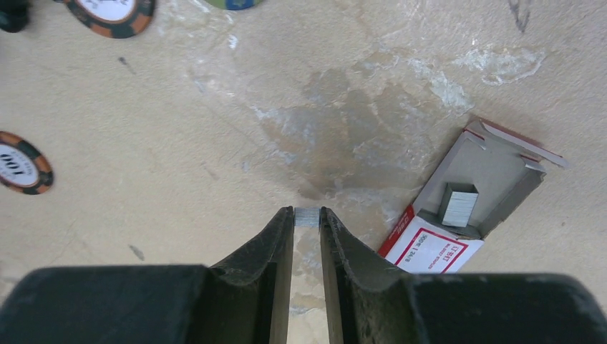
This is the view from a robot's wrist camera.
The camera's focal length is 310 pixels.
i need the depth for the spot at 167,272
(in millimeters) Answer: 33 millimeters
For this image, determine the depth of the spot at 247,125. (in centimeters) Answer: 14.5 centimeters
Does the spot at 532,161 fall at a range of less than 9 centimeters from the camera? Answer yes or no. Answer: no
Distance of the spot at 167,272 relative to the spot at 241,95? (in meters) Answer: 0.115 meters
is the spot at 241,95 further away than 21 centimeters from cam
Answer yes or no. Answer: no
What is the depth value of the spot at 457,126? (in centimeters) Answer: 13.4 centimeters
